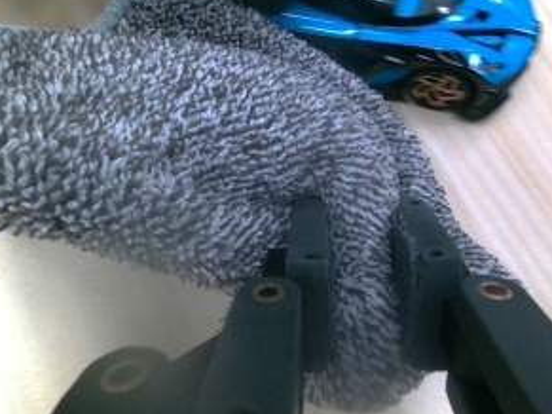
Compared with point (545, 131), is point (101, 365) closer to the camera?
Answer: Yes.
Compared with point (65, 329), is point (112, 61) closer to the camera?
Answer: Yes.
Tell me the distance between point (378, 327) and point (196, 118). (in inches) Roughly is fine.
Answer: Taking depth into account, point (378, 327) and point (196, 118) are 2 inches apart.
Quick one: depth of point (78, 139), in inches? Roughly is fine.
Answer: Along the camera's viewing axis, point (78, 139) is 3 inches out.
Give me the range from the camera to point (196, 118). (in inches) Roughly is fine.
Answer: Point (196, 118) has a depth from the camera of 3 inches.
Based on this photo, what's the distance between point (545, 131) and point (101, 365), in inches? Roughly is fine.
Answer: From point (545, 131) to point (101, 365) it is 6 inches.
